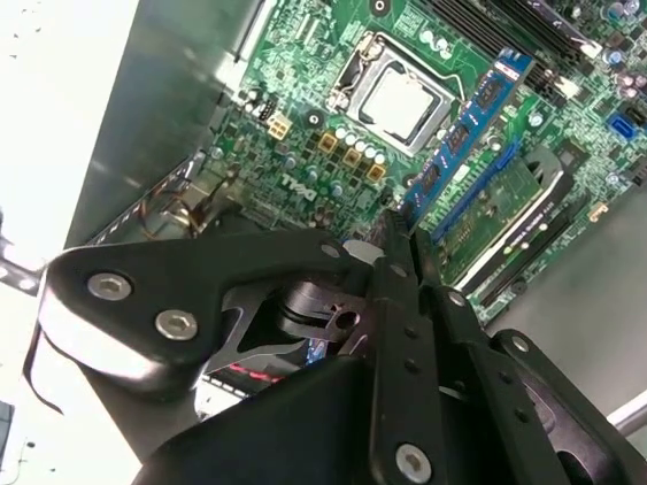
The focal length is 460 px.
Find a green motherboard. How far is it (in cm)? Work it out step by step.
Pixel: (323, 161)
Edge pixels: (250, 50), (631, 185)
Apparent span = sqrt((631 - 250)**2 + (185 - 50)**2) = 404 px
True span ~ 25.5 cm
Distance from the camera = focal length * true span / apparent span = 460 * 25.5 / 404 = 29.0 cm
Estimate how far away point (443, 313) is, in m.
0.120
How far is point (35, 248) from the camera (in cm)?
18.2
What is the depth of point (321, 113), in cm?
28.3
